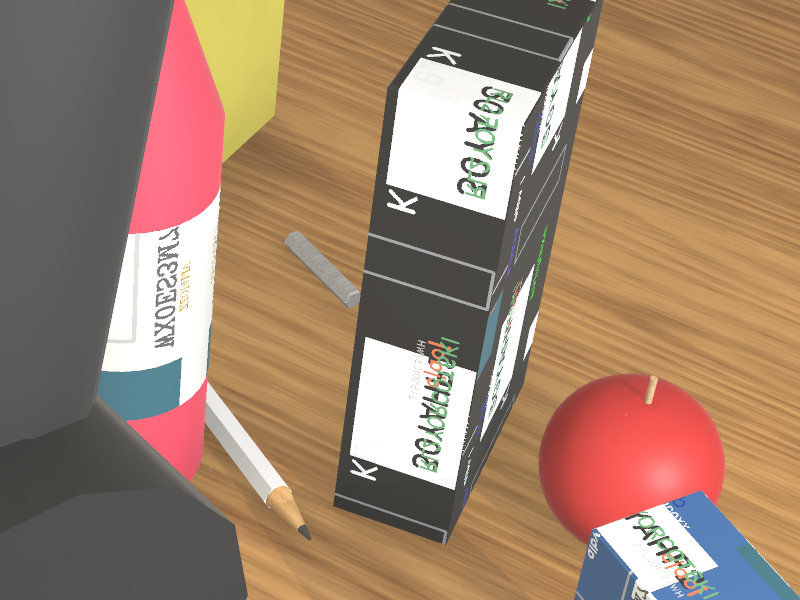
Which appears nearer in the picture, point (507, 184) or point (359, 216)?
point (507, 184)

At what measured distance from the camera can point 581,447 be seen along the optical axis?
604 millimetres

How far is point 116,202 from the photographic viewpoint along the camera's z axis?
0.330 meters

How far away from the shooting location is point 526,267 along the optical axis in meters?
0.611

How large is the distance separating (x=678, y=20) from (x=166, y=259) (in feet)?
1.415

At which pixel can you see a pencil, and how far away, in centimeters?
(252,461), 63.4 centimeters

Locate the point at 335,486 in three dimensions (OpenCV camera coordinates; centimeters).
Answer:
(-2.2, 6.4, 64.4)

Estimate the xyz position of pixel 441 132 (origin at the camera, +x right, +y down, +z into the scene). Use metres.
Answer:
(0.012, -0.047, 0.533)

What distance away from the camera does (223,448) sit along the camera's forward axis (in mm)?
652

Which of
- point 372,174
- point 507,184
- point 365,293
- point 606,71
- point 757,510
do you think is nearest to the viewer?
point 507,184

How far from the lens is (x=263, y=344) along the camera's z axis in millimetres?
697

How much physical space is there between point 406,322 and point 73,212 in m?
0.268

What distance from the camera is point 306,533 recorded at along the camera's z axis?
2.023 ft

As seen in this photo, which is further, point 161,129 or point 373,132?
point 373,132

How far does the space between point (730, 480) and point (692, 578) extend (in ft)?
0.563

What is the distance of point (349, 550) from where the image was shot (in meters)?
0.622

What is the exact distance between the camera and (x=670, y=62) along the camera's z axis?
88.9 centimetres

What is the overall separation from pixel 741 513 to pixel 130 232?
0.798 feet
